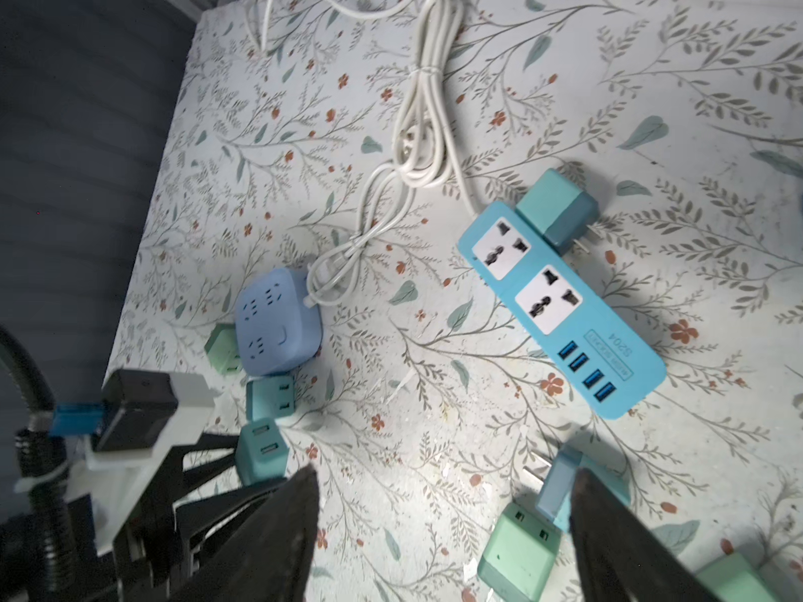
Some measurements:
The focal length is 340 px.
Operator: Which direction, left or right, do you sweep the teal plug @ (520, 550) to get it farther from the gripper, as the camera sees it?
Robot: Right.
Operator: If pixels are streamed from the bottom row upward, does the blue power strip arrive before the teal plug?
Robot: No.
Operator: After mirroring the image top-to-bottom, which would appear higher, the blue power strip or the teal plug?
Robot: The teal plug.
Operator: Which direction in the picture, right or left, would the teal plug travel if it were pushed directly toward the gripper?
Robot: Left.
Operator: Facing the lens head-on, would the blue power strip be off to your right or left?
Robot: Left.
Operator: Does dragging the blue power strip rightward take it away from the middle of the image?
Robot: Yes.
